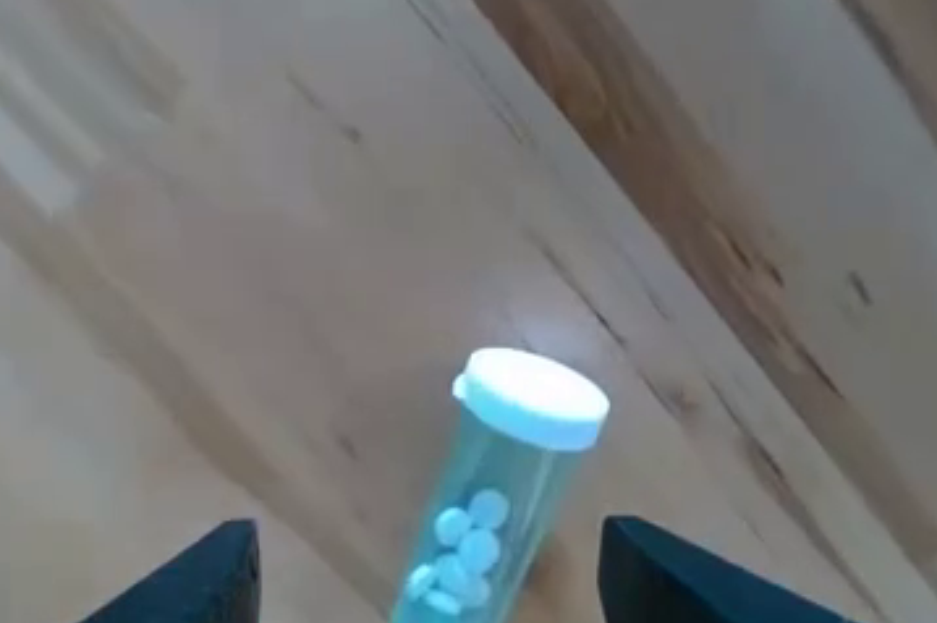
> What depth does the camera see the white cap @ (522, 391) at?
15.2 cm
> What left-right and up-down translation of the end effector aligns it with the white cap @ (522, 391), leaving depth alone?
1.8 cm to the right; 0.5 cm up
